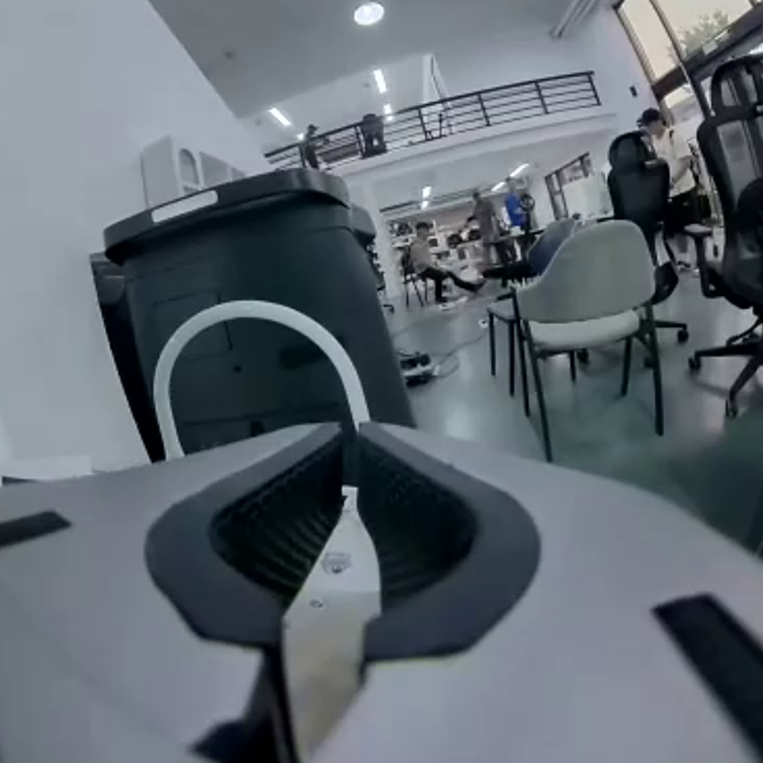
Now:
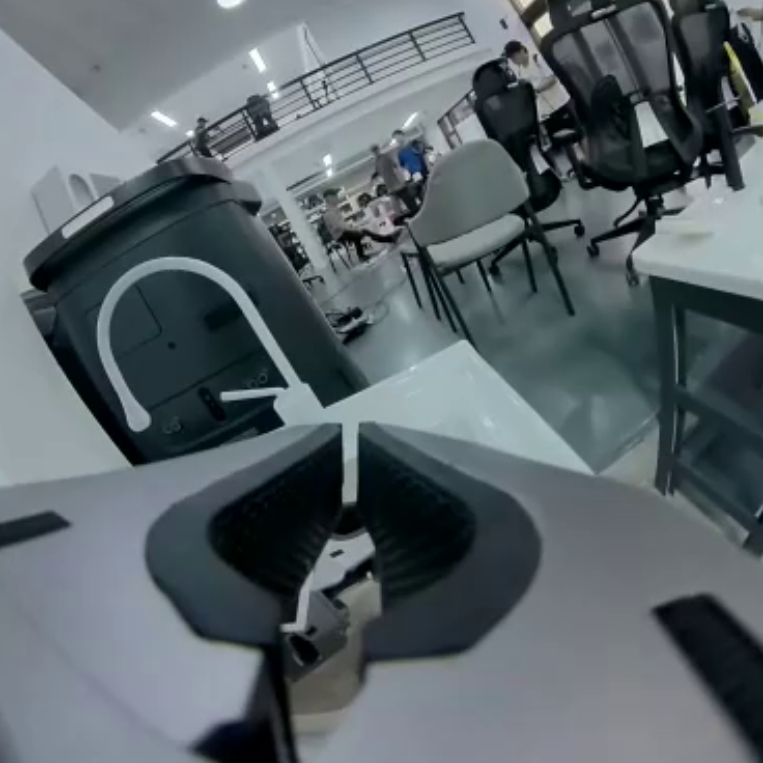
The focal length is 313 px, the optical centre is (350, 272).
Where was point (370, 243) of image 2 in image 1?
[450, 286]
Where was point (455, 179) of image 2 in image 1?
[585, 259]
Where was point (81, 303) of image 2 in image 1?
[154, 293]
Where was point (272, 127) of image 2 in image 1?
[381, 148]
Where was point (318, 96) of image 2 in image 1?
[432, 128]
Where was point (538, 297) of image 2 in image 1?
[626, 402]
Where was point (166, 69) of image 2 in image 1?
[293, 71]
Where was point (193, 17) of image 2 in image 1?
[328, 29]
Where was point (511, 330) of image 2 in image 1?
[589, 433]
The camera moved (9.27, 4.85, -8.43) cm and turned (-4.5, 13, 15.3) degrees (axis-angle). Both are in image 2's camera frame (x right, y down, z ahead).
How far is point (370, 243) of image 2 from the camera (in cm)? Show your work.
Match in image 1: (450, 286)
Lens distortion: small
Without the rotation = (450, 286) rotated by (4.5, -13, -15.3) degrees = (374, 245)
Disparity in x = 374 - 370 = 4 px, too small to triangulate
Estimated depth: about 474.6 cm
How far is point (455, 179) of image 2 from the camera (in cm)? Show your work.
Match in image 1: (585, 259)
Lens distortion: too large to triangulate
Estimated depth: about 94.5 cm
